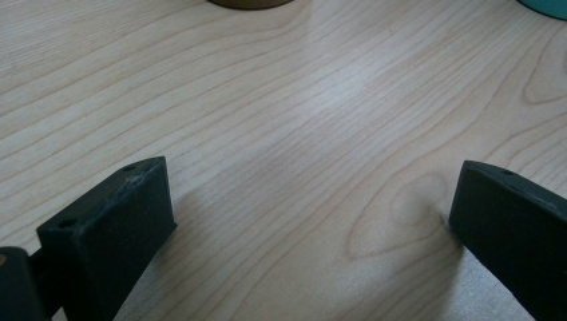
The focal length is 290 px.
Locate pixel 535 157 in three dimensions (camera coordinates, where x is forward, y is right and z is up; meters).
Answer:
(0.104, 0.092, 0.001)

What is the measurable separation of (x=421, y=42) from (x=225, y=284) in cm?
12.8

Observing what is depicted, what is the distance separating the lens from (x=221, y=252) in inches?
3.54

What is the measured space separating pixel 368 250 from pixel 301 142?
0.04m

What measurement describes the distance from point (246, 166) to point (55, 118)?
0.08 metres

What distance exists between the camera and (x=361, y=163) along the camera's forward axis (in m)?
0.10

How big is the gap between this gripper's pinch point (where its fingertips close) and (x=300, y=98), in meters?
0.03

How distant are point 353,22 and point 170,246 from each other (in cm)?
12.2

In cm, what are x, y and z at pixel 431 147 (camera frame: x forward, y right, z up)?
(10.6, 5.5, 0.4)

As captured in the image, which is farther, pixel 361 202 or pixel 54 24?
pixel 54 24

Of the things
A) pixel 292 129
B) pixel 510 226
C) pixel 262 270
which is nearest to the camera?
pixel 510 226

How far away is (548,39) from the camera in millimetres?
130

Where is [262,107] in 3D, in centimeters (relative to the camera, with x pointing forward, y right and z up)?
(11.3, -0.8, 2.0)

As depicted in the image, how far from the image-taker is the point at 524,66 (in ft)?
0.40

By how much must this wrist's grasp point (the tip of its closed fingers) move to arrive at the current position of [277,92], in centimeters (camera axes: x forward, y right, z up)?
(0.4, -1.3, 3.4)

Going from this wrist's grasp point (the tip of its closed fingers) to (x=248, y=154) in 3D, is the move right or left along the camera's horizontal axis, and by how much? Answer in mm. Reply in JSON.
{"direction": "left", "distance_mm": 23}

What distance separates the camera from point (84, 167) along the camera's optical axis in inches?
4.02

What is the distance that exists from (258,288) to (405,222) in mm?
51

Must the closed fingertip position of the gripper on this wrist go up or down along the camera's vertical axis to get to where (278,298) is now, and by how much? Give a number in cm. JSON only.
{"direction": "down", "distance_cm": 3.4}

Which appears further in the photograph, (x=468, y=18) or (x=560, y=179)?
(x=468, y=18)

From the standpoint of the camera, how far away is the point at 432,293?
85mm

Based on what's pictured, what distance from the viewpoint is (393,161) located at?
0.339 ft

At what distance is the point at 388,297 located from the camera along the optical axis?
0.08 m

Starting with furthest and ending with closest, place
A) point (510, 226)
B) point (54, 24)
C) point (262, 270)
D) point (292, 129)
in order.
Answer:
point (54, 24), point (292, 129), point (262, 270), point (510, 226)

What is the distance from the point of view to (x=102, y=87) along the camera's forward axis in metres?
0.12

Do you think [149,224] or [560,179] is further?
[560,179]

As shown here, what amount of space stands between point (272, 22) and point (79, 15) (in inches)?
3.60
